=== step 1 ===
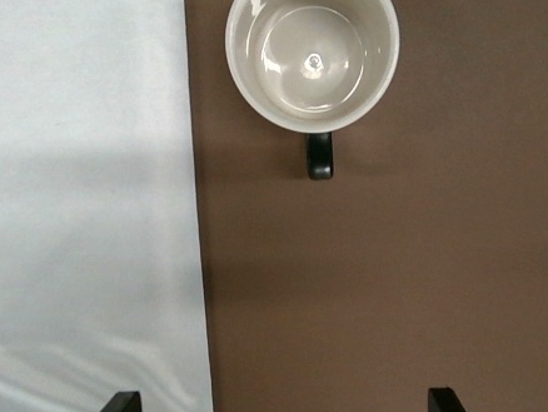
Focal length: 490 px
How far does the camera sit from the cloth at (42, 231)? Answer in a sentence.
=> I'd say 36.1 cm.
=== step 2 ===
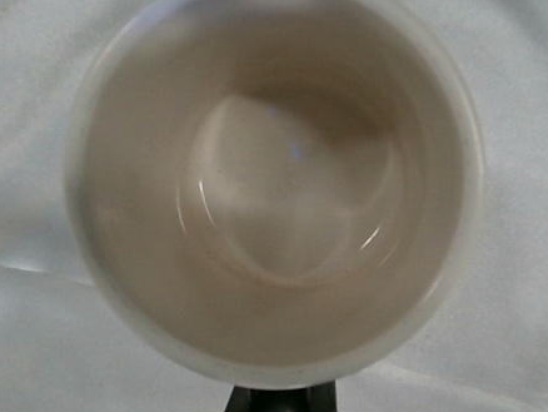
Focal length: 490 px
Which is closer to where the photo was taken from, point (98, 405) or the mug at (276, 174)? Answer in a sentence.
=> That would be the mug at (276, 174).
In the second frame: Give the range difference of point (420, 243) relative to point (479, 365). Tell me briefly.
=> Around -3.9 cm, I think.
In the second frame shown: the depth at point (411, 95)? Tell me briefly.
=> Close to 16.4 cm.
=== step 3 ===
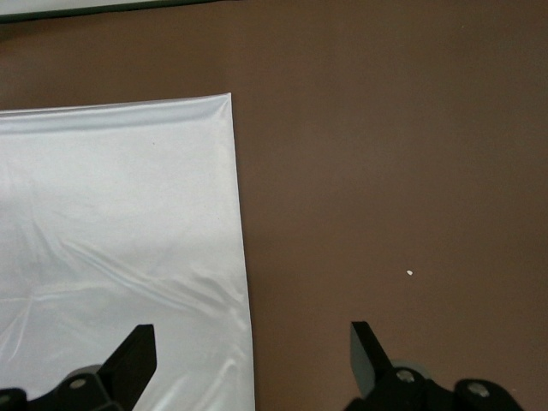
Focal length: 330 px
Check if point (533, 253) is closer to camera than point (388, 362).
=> No.
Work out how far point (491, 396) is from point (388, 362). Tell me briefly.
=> About 3.2 cm, straight-line.
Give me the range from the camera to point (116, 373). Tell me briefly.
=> About 11.4 cm from the camera.
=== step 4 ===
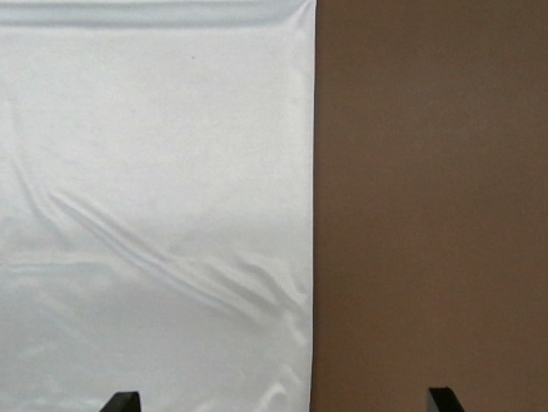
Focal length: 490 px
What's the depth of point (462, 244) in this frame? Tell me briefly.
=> Maybe 49.4 cm.
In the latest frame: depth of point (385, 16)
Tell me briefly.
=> About 48.5 cm.
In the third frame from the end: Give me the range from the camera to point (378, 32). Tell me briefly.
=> Around 15.1 cm.
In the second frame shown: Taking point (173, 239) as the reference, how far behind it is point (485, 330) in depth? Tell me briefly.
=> Roughly 4.3 cm farther from the camera.
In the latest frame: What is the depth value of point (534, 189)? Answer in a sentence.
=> It's roughly 47.9 cm from the lens.
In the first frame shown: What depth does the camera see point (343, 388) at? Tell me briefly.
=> Somewhere near 37.1 cm.
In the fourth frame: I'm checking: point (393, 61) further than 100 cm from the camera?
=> No.
